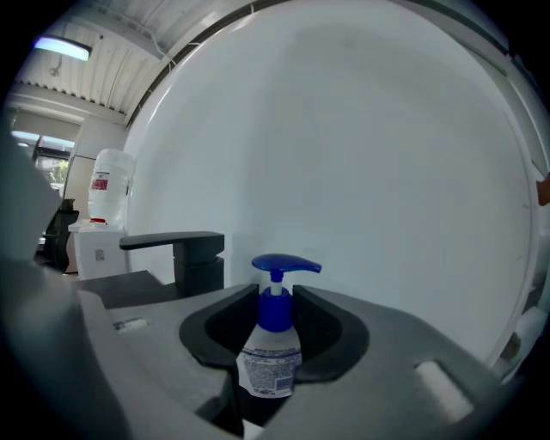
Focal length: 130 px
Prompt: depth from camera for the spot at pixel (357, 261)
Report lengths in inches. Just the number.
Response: 5.1

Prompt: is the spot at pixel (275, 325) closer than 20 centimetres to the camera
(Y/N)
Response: Y

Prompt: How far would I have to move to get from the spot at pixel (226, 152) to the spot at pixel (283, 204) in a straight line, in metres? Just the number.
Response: 0.148

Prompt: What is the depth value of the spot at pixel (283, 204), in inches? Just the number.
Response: 6.5

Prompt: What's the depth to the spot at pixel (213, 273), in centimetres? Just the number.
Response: 12.7

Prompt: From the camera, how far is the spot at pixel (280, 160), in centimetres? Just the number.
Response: 17.0

